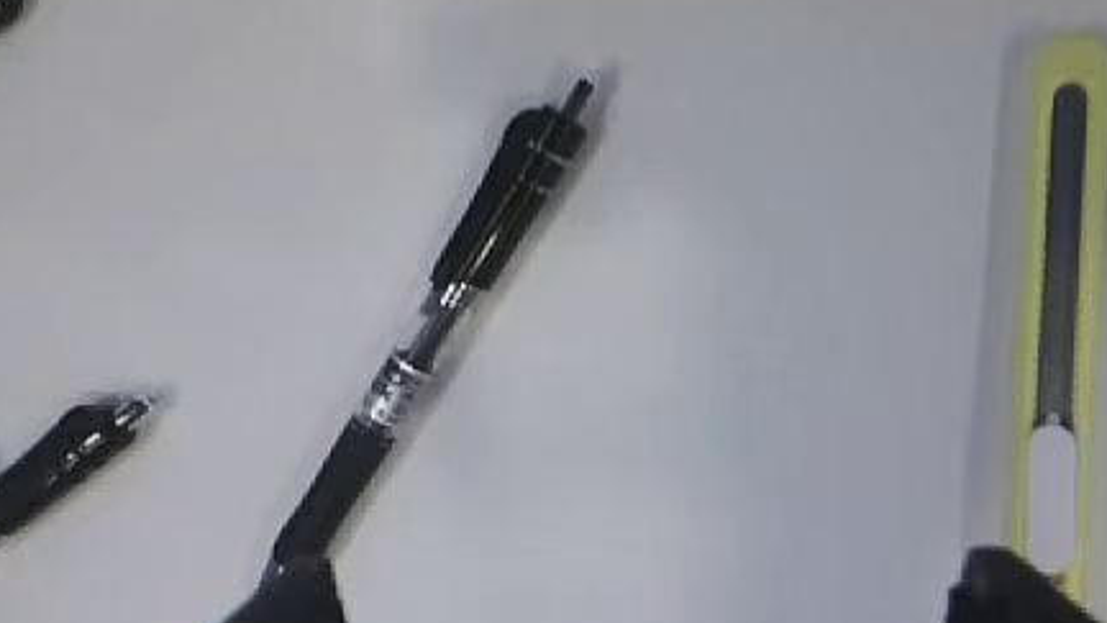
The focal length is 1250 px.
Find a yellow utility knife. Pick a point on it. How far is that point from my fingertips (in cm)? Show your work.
Where the fingertips would meet: pixel (634, 589), depth ≈ 12.1 cm
Yellow utility knife: pixel (1072, 67), depth ≈ 24.5 cm
Ahead = object depth − fingertip depth = 24.5 − 12.1 = 12.4 cm
Right of the fingertips ≈ 8.4 cm
Down from the fingertips ≈ -7.5 cm
Total distance = √(ahead² + right² + down²) = √(12.4² + 8.4² + (-7.5)²) = 16.8 cm
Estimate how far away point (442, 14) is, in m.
0.29
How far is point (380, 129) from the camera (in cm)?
29.3
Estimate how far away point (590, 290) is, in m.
0.28
